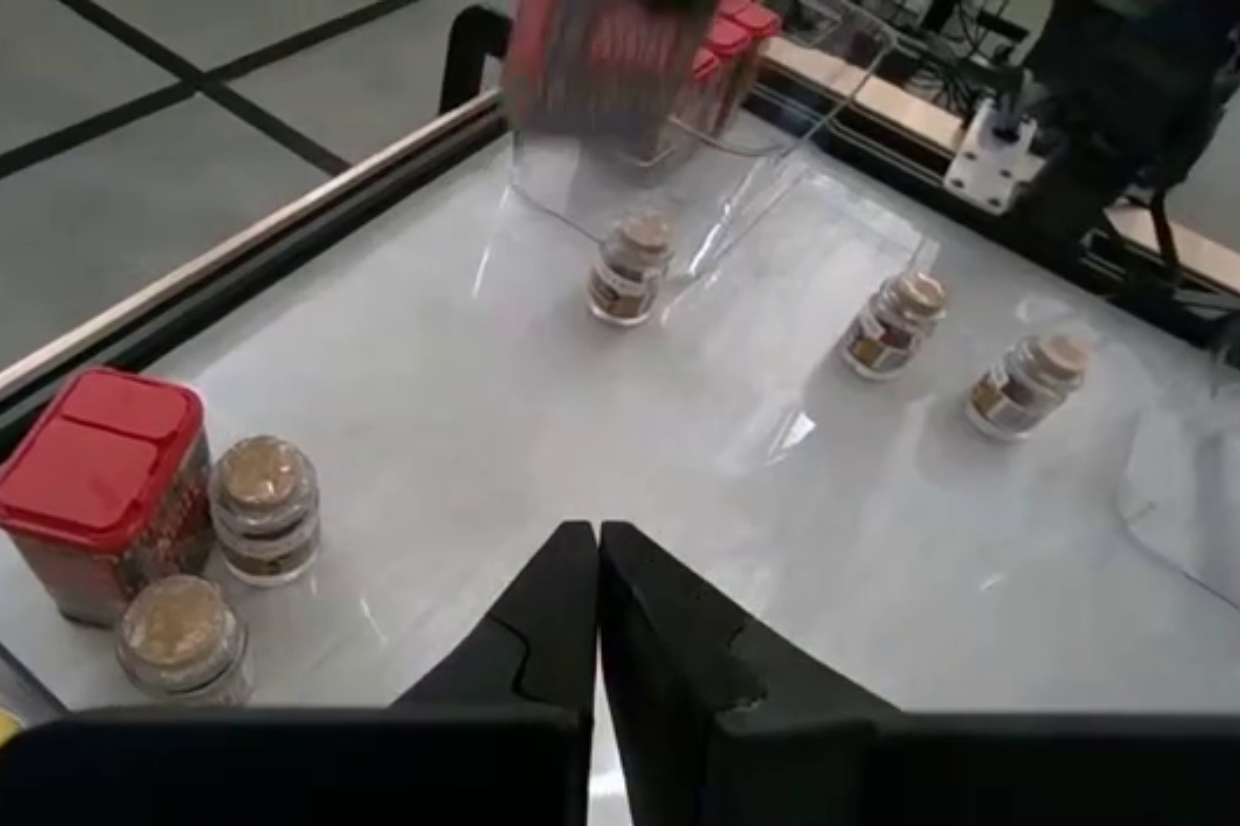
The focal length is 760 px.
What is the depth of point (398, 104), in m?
2.06
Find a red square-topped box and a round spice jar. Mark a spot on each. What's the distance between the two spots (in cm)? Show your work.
Red square-topped box: at (97, 499), depth ≈ 23.7 cm
Round spice jar: at (181, 630), depth ≈ 24.1 cm
Offset across the image ≈ 4.9 cm
Depth offset = 24.1 - 23.7 = 0.4 cm
Distance = √(offset across the image² + depth offset²) = √(4.9² + 0.4²) = 4.9 cm
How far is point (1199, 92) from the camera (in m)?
0.46
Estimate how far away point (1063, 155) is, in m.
0.55
